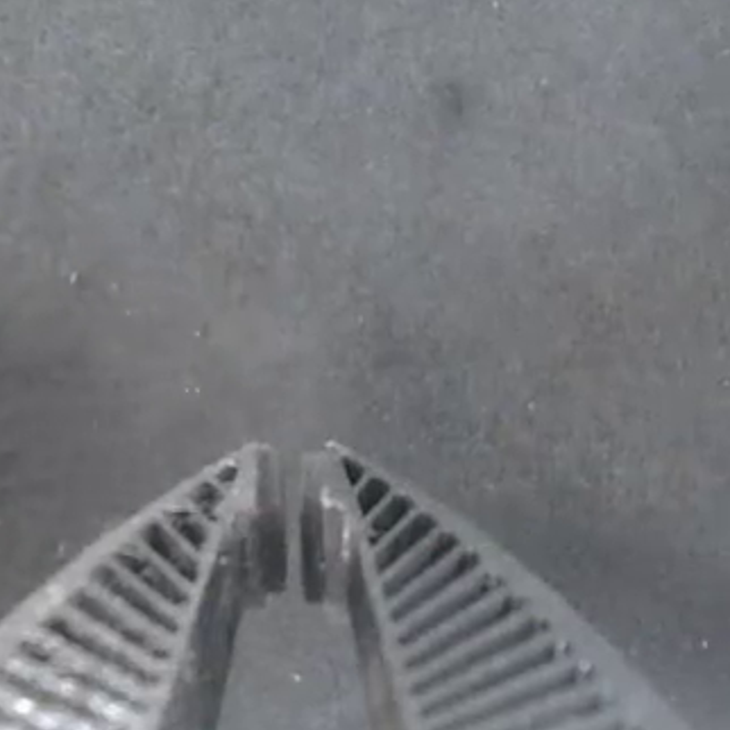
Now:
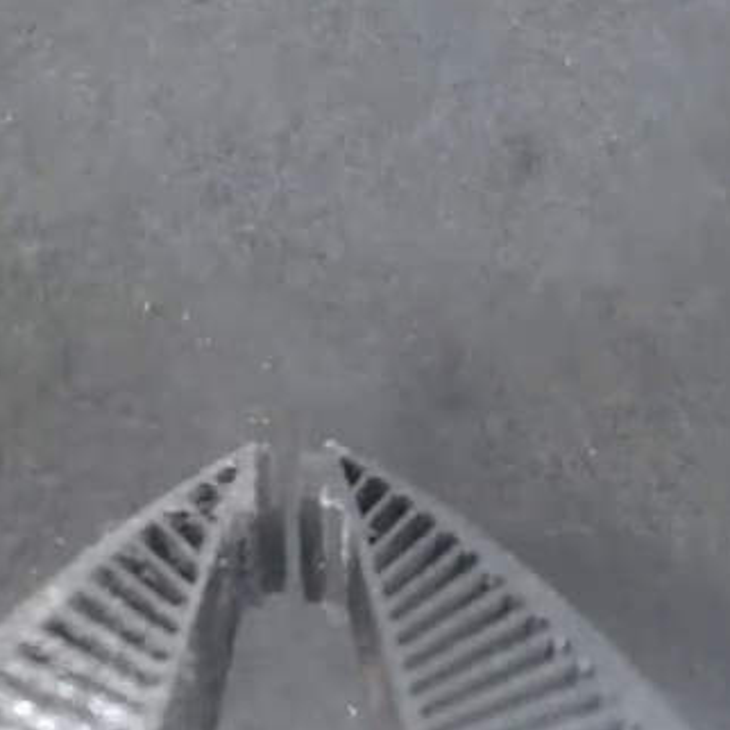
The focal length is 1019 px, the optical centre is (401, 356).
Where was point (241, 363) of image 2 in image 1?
[172, 331]
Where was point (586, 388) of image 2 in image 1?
[523, 340]
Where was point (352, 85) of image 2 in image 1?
[274, 36]
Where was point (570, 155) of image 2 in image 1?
[500, 100]
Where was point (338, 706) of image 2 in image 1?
[284, 672]
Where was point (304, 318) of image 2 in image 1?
[235, 281]
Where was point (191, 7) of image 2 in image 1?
out of view
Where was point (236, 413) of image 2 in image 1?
[170, 382]
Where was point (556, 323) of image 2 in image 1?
[491, 274]
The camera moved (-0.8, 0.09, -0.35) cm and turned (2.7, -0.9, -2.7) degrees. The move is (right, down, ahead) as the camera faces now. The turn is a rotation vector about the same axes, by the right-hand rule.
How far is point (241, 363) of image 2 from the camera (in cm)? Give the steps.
Same point in image 1: (172, 331)
Lens distortion: small
Without the rotation = (172, 331) rotated by (-2.7, 0.9, 2.7) degrees = (189, 369)
Disparity in x = 189 − 241 = -52 px
Pixels from centre = 189 − 401 = -212 px
Depth = (focal length × move right − pixels from centre × move ahead) / disparity = (1019 × (-0.8) − (-212) × (-0.35)) / (-52) = (-815.2 − 74.2) / (-52) = -889.4 / (-52) = 17.1 cm
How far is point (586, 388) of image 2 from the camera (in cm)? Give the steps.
Same point in image 1: (523, 340)
Lens distortion: small
Without the rotation = (523, 340) rotated by (-2.7, 0.9, 2.7) degrees = (539, 394)
Disparity in x = 539 − 586 = -47 px
Pixels from centre = 539 − 401 = 138 px
Depth = (focal length × move right − pixels from centre × move ahead) / disparity = (1019 × (-0.8) − 138 × (-0.35)) / (-47) = (-815.2 − (-48.3)) / (-47) = -766.9 / (-47) = 16.3 cm
